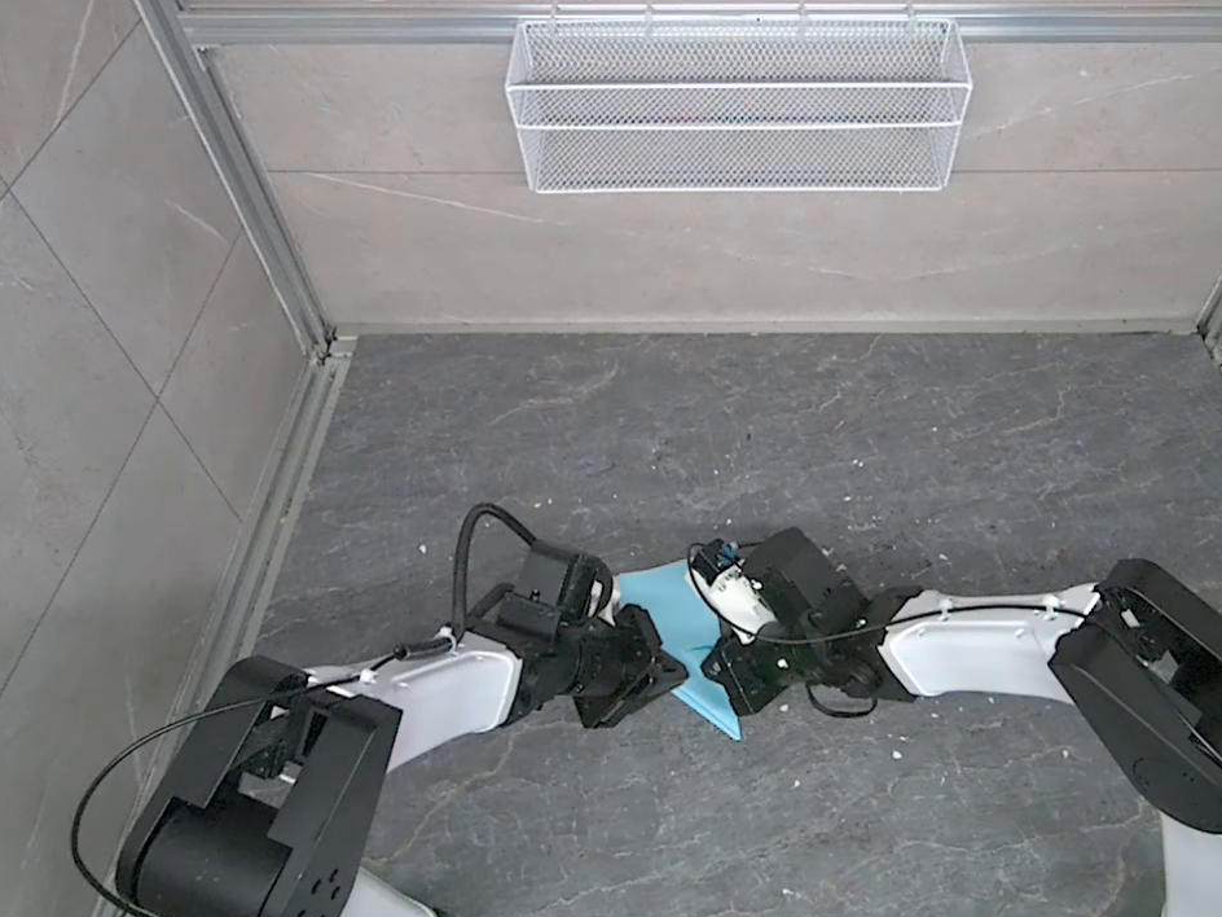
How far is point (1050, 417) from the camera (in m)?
1.150
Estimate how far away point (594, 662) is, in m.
0.793
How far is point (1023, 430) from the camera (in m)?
1.134
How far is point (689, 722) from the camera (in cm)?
90.0
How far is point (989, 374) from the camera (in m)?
1.193
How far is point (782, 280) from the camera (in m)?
1.214
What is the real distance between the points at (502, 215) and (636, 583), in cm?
47.0
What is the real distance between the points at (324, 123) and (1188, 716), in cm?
99.9
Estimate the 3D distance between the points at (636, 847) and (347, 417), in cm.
62.5
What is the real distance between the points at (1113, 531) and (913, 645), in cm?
48.5
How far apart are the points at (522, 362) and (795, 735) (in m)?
0.580
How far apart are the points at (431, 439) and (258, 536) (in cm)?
22.3
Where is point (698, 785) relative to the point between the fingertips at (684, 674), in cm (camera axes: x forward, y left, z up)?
-4.4, -1.5, -8.9
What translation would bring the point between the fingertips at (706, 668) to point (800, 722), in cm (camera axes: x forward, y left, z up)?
-3.0, -9.1, -4.2
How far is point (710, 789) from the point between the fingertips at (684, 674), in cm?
10.6
